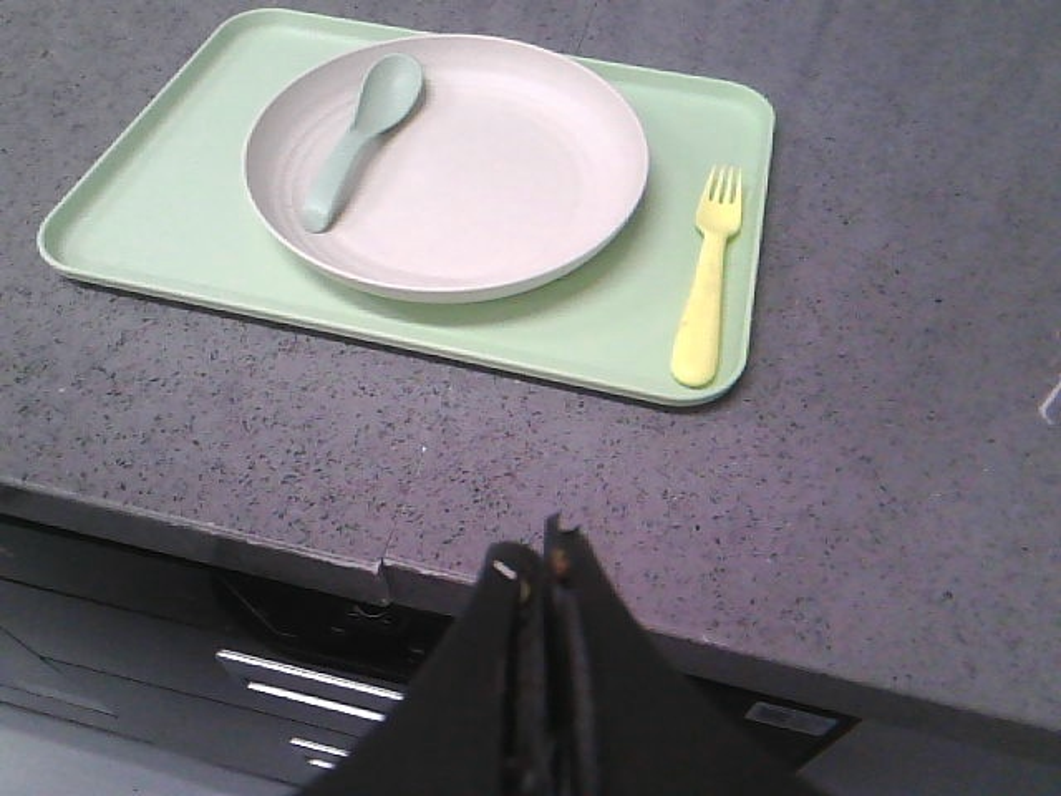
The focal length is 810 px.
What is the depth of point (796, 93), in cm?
54.8
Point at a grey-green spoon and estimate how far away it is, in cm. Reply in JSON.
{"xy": [392, 87], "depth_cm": 51.4}
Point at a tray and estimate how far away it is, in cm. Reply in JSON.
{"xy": [159, 223], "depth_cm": 45.9}
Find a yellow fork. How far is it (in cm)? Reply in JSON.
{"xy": [693, 357], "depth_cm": 39.7}
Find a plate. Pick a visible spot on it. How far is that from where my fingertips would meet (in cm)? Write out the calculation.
Where the fingertips would meet: at (546, 602), depth ≈ 11.7 cm
Plate: at (514, 173), depth ≈ 49.1 cm
Forward = object depth - fingertip depth = 49.1 - 11.7 = 37.4 cm
Right of the fingertips ≈ -0.9 cm
Down from the fingertips ≈ -15.5 cm
Straight-line distance = √(forward² + right² + down²) = √(37.4² + (-0.9)² + (-15.5)²) = 40.5 cm
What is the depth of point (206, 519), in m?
0.35
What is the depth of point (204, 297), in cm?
41.7
